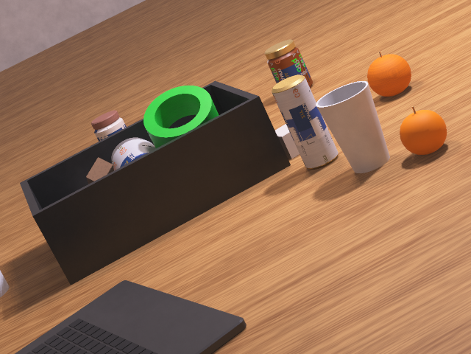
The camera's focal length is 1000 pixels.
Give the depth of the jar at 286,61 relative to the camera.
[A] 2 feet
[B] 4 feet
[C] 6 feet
C
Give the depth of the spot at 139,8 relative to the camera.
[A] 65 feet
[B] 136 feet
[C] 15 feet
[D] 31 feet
C
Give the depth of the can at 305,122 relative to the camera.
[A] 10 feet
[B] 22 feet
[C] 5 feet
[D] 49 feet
C
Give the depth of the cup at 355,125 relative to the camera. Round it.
4 feet
